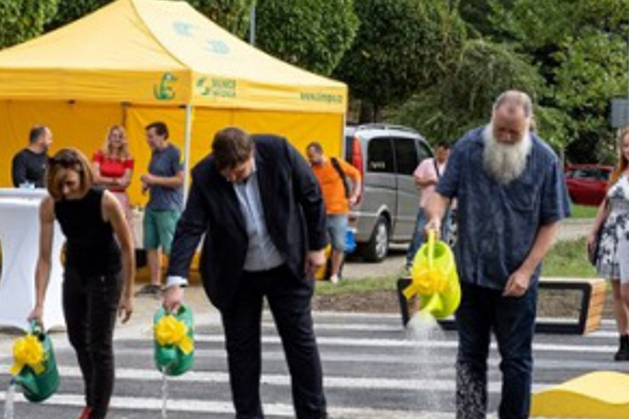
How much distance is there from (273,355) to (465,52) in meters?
42.6

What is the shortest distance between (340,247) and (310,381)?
13.0 m

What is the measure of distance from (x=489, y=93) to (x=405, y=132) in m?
29.1

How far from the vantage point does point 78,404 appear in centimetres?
1200

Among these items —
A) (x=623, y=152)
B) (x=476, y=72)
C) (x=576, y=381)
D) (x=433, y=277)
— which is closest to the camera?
(x=433, y=277)

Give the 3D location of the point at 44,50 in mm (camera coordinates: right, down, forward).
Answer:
(-2974, -1749, 21898)

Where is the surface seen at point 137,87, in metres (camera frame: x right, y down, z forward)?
(-1.86, -1.28, 20.83)

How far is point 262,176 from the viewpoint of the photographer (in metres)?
9.68

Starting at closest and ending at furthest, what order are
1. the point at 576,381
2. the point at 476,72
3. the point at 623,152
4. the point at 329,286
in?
1. the point at 576,381
2. the point at 623,152
3. the point at 329,286
4. the point at 476,72

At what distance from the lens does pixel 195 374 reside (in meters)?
13.7

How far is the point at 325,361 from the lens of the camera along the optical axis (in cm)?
1466

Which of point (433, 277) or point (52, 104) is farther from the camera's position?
point (52, 104)

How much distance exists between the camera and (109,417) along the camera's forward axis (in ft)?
37.0

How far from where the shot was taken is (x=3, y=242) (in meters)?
16.9

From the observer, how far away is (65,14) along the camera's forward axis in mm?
31891

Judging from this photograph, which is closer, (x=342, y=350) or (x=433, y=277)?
(x=433, y=277)

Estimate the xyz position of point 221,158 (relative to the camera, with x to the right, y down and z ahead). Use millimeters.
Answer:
(-447, -244, 9573)

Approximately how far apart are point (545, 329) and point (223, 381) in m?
4.74

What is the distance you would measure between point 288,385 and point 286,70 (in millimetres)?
11420

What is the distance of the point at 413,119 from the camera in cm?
5828

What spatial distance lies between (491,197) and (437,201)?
27 centimetres

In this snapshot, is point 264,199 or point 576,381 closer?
point 264,199

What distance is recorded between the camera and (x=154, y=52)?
21485 millimetres
